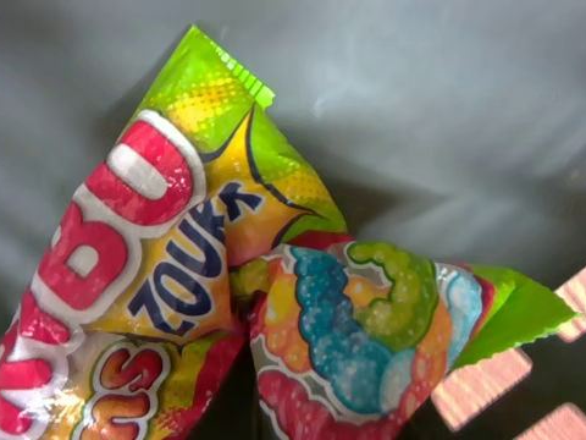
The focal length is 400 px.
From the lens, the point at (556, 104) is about 13.6 cm away.
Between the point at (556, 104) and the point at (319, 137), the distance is 8.4 cm.
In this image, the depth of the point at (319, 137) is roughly 13.2 cm.
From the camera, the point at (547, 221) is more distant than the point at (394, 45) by 2.8 cm.
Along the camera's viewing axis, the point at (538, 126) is 13.8 cm out.
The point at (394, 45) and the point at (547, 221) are 9.2 cm apart.
